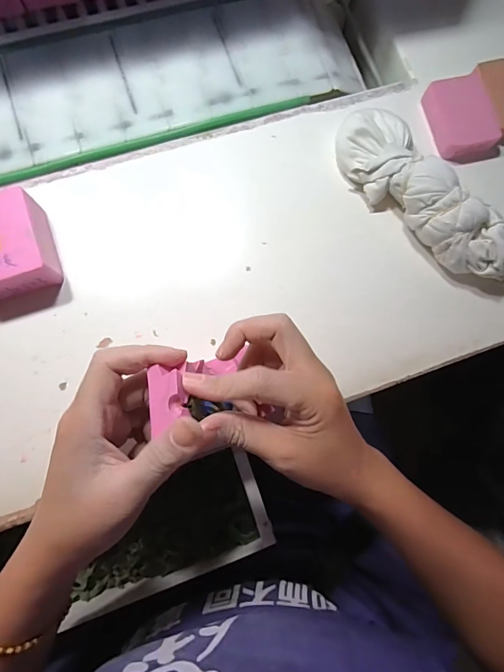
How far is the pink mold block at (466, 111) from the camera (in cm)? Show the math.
Opposite edges: (447, 78), (475, 160)
True size ~ 8.0 cm
Size in the image = sqrt((475 - 447)**2 + (160 - 78)**2) = 87 px
Focal length ~ 380 px
Distance = focal length * true size / size in the image = 380 * 8.0 / 87 = 34.9 cm
